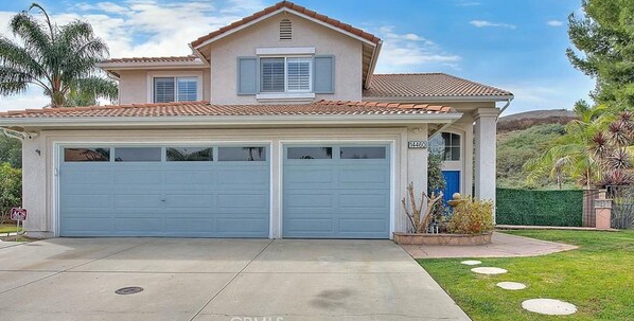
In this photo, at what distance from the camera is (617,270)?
7666 millimetres

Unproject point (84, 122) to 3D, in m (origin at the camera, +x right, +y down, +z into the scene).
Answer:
(-5.63, -0.92, 11.03)

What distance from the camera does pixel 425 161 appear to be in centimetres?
1121

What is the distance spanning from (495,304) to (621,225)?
534 inches

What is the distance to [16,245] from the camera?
418 inches

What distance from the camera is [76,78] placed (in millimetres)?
22467

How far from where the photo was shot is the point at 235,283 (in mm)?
6853

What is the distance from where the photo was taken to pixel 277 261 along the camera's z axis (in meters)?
8.57

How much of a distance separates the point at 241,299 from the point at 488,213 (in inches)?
286

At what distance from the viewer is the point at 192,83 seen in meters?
16.5

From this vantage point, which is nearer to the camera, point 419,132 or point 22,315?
point 22,315

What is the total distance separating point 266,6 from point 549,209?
12.5 metres

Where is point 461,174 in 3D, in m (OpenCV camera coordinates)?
(5.24, 0.50, 16.73)

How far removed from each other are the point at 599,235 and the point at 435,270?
881 cm

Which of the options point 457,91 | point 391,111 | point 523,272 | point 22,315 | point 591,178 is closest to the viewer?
point 22,315

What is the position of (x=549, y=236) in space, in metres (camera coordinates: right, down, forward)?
(6.67, 2.19, 13.26)

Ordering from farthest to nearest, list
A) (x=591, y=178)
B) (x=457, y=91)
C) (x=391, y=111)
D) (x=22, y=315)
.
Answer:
(x=591, y=178) → (x=457, y=91) → (x=391, y=111) → (x=22, y=315)

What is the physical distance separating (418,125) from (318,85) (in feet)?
13.3

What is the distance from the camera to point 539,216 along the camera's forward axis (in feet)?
56.7

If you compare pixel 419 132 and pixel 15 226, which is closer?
pixel 419 132

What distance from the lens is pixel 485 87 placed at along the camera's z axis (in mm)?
15795

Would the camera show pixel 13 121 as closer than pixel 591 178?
Yes

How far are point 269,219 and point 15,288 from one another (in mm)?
5821
